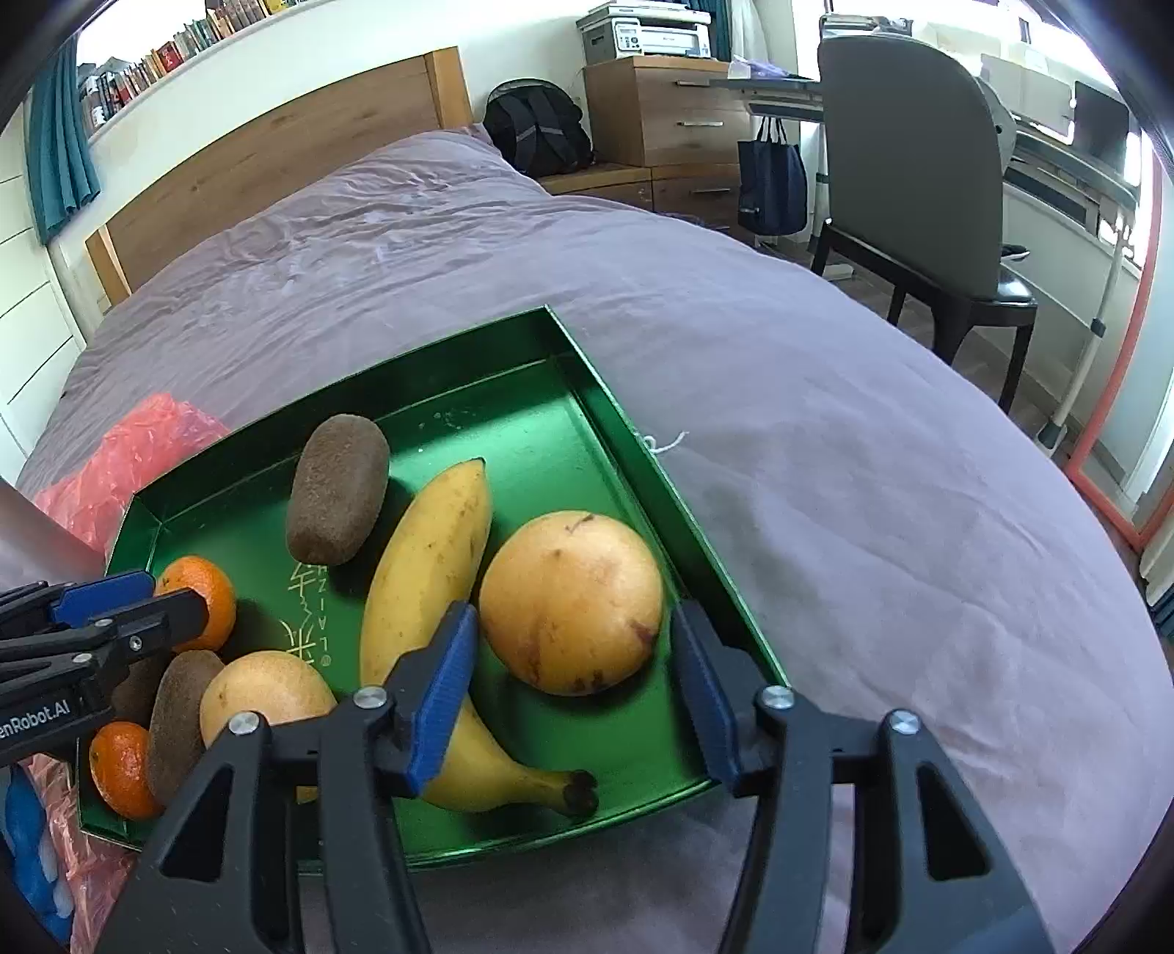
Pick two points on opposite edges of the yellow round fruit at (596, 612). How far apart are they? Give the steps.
Real size ≈ 4.5 cm
Endpoints: (486, 570), (657, 636)
Size in pixels = √((657 - 486)² + (636 - 570)²) = 183 px
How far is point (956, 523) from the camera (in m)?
0.13
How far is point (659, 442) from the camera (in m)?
0.18
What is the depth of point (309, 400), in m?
0.21
